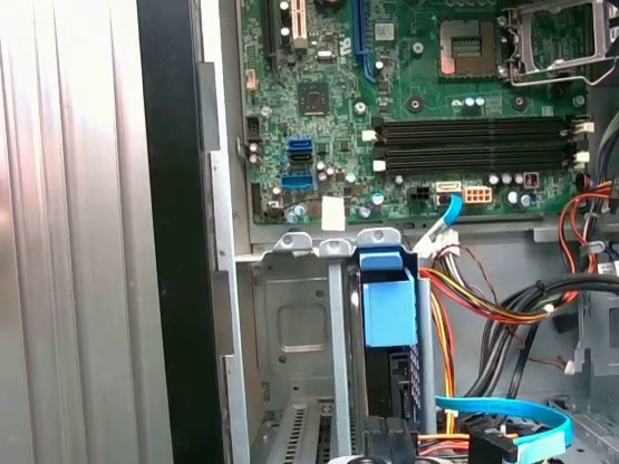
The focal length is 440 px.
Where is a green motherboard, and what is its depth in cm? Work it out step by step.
Location: (417, 67)
Edges: (247, 112), (584, 112)
Size in pixels = 584 - 247 = 337 px
Actual size ≈ 24.8 cm
Depth = focal length * actual size / size in pixels = 440 * 24.8 / 337 = 32.4 cm
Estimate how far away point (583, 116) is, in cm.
31.2
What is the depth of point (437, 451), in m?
0.185
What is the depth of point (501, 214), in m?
0.330
